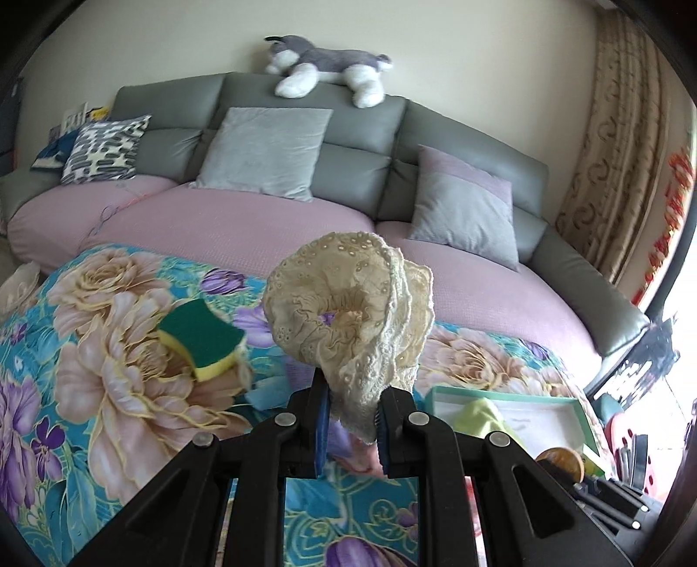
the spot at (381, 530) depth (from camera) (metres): 0.169
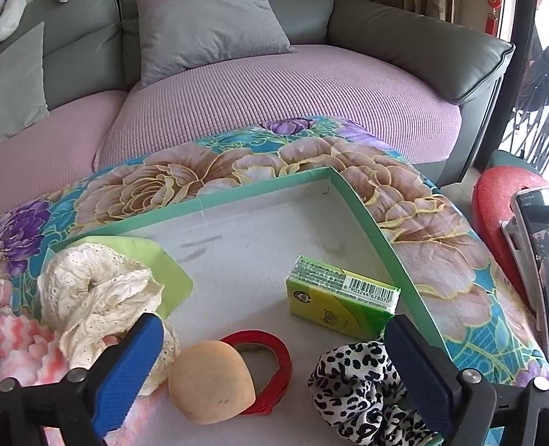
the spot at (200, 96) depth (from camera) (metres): 0.485
